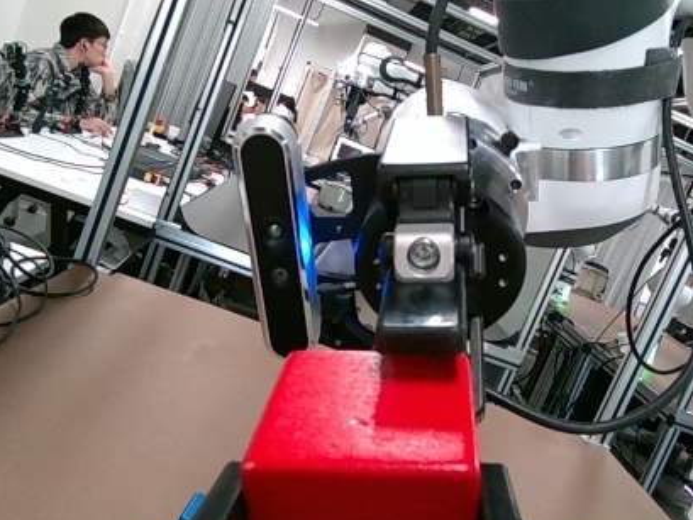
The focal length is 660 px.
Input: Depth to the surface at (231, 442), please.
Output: Roughly 90.8 cm.
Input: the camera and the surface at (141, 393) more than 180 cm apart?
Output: No.
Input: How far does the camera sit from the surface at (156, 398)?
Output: Roughly 95.2 cm.
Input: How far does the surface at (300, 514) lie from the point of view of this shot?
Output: Roughly 13.7 cm.
